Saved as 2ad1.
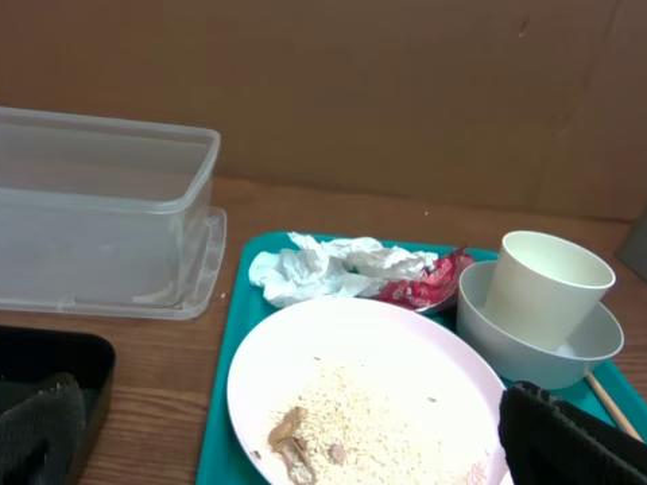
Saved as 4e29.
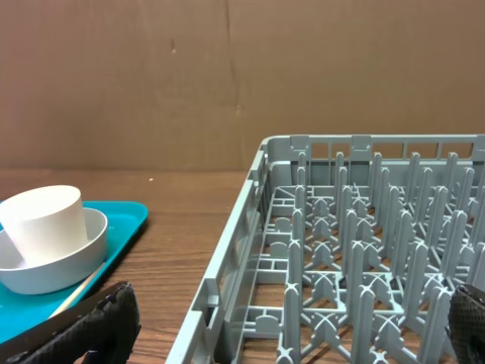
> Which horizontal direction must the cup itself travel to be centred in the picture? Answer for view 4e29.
Right
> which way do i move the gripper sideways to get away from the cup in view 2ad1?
Left
